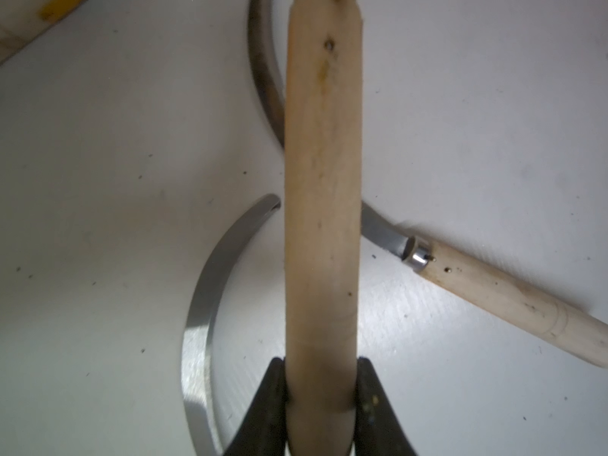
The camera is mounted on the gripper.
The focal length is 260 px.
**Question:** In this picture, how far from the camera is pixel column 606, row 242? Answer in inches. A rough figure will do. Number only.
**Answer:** 6

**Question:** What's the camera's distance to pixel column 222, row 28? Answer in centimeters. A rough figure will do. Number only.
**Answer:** 14

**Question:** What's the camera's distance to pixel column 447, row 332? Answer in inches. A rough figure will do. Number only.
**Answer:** 6

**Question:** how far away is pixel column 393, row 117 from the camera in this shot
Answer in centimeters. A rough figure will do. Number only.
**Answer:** 14

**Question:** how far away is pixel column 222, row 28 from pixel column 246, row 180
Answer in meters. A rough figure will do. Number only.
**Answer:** 0.08

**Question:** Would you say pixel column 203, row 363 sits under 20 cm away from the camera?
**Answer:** Yep

